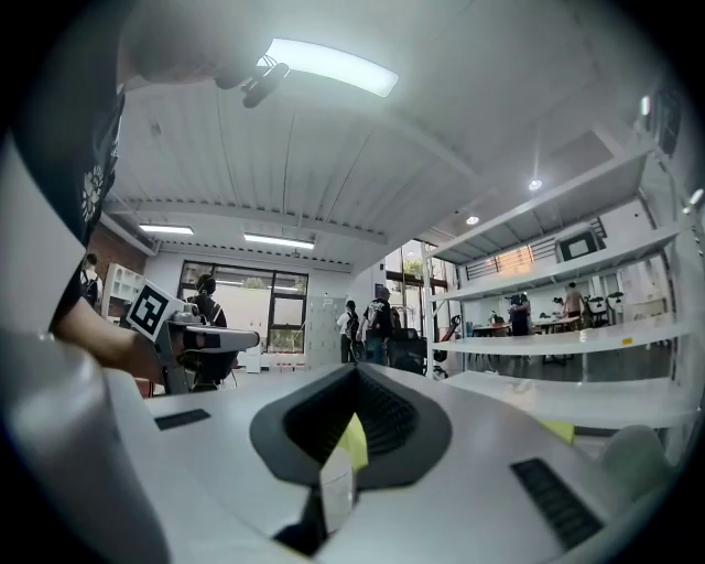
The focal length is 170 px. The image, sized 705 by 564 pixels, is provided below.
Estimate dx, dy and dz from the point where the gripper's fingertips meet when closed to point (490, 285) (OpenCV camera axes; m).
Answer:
(0.899, -0.032, 0.815)

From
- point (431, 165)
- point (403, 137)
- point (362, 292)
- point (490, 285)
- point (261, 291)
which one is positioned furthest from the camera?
point (362, 292)

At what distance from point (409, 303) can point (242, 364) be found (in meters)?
5.108

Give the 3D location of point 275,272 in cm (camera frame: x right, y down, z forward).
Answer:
(-210.5, -26.7, 415.9)

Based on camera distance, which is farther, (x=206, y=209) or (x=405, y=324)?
(x=405, y=324)

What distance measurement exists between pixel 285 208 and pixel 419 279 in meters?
5.108

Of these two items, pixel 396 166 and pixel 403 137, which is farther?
pixel 396 166

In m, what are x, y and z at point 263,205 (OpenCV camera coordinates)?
(-1.389, -1.174, 2.209)

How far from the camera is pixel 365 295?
15.593 ft

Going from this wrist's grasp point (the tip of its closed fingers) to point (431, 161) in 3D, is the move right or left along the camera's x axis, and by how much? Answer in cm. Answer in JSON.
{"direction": "right", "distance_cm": 84.0}

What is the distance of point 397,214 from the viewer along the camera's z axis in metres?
2.493

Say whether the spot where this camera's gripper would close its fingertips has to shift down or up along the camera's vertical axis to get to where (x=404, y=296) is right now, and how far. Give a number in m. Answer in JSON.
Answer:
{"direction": "down", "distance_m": 0.430}

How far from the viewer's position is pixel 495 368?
2.265 m

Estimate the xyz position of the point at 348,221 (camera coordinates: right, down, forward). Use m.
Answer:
(-0.115, -1.035, 2.734)

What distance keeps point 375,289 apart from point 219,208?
4173mm

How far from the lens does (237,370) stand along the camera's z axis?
294.9 centimetres

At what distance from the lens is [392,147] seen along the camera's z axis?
1.382 meters

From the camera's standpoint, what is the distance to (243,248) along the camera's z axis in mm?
3612

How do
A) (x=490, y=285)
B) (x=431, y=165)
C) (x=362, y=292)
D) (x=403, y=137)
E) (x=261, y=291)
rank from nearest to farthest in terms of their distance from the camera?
(x=490, y=285) → (x=403, y=137) → (x=431, y=165) → (x=261, y=291) → (x=362, y=292)

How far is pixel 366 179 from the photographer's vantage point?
1.830 meters

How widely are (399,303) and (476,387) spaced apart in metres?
4.348

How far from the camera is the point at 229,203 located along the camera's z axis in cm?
204.3

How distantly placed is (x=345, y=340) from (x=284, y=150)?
3.229 m

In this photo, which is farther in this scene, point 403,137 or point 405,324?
point 405,324

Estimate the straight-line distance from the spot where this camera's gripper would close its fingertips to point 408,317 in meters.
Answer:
5.628

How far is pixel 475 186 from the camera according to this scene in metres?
1.531

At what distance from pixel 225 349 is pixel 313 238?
3.332m
